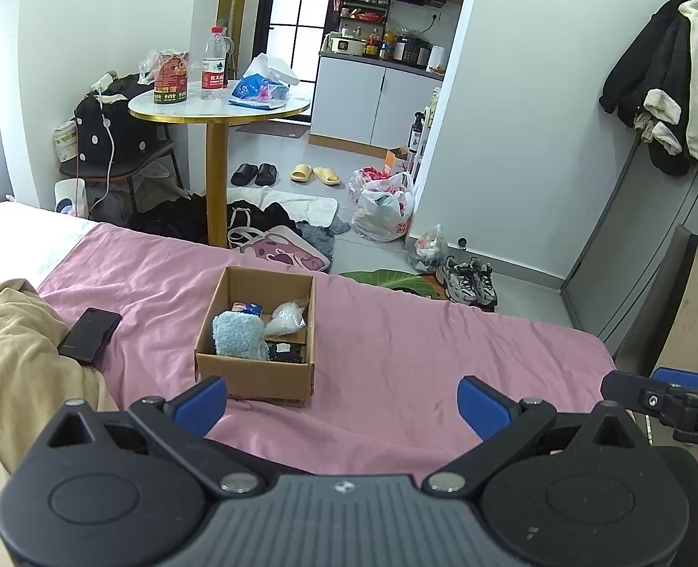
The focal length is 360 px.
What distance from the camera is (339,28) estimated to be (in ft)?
7.727

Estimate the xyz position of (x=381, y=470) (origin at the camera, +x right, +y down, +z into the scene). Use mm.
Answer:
(43, 241, 412)

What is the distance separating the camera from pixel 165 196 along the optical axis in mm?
1500

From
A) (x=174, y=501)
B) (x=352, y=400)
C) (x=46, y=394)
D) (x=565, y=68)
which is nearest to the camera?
(x=174, y=501)

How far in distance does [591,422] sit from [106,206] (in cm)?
153.0

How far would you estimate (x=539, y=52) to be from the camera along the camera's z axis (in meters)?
1.026

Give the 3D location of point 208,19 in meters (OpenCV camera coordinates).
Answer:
(-0.656, -1.265, 1.232)

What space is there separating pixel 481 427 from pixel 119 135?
4.695 ft

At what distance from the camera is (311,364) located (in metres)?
0.431

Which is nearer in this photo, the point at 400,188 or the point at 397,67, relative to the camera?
the point at 400,188

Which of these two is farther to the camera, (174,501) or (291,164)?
(291,164)

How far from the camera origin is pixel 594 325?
1.352m

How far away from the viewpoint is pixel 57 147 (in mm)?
1017

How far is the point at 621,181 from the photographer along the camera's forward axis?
4.083 feet

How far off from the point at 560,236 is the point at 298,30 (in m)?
2.620

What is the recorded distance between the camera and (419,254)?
1548mm

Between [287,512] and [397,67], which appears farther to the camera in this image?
[397,67]

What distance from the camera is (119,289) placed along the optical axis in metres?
0.587

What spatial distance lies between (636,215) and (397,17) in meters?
2.355

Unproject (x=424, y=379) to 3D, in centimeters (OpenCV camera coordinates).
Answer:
(12.6, 15.9, 56.4)

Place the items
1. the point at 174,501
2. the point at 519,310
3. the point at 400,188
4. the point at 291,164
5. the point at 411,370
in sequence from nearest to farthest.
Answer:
the point at 174,501 < the point at 411,370 < the point at 519,310 < the point at 400,188 < the point at 291,164

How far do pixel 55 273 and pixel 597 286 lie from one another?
6.522 ft

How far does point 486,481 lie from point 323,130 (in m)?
2.809
